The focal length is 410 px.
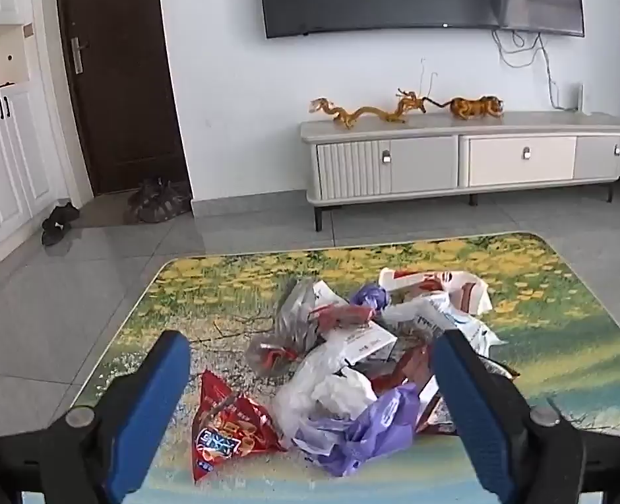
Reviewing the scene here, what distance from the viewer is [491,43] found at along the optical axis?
1.59m

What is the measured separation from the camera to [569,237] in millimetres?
1434

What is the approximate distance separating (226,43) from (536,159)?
4.866 ft

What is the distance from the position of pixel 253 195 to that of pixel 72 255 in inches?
38.40

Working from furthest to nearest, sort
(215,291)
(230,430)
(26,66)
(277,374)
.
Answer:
(26,66) → (215,291) → (277,374) → (230,430)

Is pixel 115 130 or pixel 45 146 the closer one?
pixel 45 146

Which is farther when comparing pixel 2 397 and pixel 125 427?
pixel 2 397

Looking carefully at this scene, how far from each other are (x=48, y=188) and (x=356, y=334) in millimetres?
2600

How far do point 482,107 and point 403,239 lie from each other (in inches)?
27.93

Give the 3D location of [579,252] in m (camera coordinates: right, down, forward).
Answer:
(1.049, 0.017, 1.330)

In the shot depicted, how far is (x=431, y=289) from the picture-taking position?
0.42 meters

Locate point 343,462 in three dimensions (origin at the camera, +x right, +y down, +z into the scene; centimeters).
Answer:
(2.4, 15.3, 26.5)

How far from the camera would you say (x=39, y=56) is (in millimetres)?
1950

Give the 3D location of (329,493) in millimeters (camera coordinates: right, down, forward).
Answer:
(14, 182, 266)

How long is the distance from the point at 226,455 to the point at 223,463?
2.1 cm

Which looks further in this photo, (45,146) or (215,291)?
(45,146)

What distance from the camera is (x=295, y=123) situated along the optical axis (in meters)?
1.79

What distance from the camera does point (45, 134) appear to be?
2.15 m

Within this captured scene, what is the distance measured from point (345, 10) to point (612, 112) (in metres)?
1.60

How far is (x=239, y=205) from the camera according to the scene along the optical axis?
6.524ft

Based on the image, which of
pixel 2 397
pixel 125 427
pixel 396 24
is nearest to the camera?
pixel 125 427

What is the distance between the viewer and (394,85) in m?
1.69

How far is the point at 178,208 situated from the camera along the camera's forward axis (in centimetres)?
204.7
